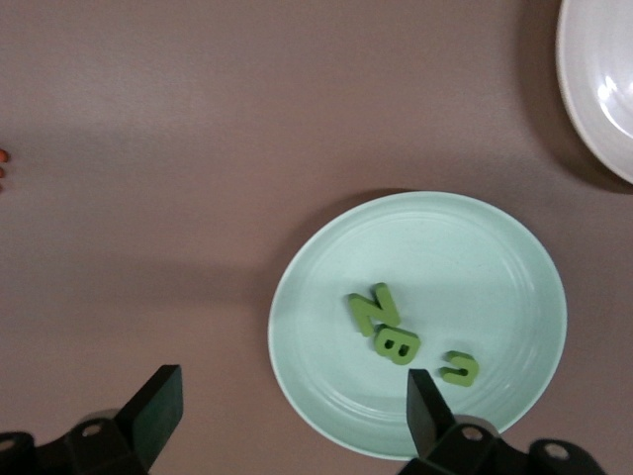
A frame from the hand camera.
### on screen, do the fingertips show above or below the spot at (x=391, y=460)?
above

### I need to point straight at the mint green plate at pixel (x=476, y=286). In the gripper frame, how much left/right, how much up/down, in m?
right by 0.121, up by 0.021

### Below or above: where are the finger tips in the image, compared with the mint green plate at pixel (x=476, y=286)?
below

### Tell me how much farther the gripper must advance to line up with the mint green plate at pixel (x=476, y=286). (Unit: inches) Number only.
4.3

